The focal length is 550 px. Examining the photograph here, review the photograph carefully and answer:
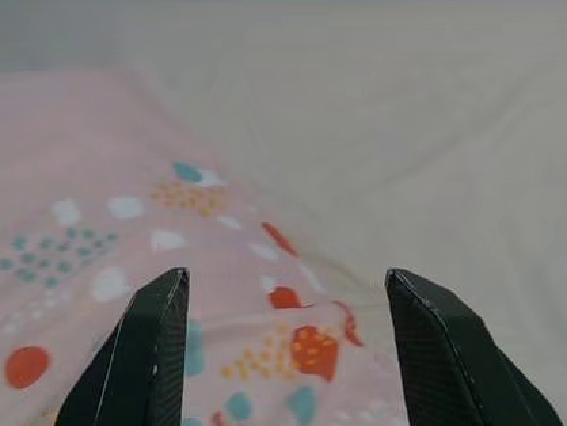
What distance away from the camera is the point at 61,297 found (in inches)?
10.20

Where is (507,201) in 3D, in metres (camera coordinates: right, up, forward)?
(0.217, 0.011, 0.546)

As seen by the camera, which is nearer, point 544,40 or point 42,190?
point 42,190

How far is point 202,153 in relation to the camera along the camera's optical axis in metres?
0.423

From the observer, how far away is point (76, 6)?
2.712ft

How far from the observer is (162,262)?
28.1 centimetres

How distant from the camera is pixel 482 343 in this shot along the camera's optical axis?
0.272 feet

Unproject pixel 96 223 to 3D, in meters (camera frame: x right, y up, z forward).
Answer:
(-0.105, -0.006, 0.303)

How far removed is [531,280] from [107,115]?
14.73 inches

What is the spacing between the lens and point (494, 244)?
0.505 m

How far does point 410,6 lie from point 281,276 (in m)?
0.677

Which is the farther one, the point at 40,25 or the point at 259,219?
the point at 40,25

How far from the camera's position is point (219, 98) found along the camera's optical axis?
659 mm

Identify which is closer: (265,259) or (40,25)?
(265,259)

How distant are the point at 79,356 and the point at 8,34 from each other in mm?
705

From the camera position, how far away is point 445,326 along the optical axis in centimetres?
8.6

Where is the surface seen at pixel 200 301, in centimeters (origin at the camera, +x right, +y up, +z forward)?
(-4.1, -4.3, 26.5)

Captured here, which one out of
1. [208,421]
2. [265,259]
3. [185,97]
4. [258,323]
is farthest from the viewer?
[185,97]

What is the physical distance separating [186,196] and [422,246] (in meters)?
0.245

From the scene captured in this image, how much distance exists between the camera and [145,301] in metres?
0.091

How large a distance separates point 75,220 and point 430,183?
37.1 cm

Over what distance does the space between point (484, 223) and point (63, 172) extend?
37.7cm

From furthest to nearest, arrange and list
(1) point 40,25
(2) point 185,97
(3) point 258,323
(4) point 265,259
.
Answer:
(1) point 40,25 → (2) point 185,97 → (4) point 265,259 → (3) point 258,323
